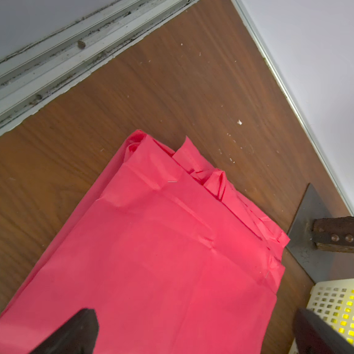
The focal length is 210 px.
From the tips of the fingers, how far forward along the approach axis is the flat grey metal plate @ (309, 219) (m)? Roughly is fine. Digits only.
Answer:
0.28
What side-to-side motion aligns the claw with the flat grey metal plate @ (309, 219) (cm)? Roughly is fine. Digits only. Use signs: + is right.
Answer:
23
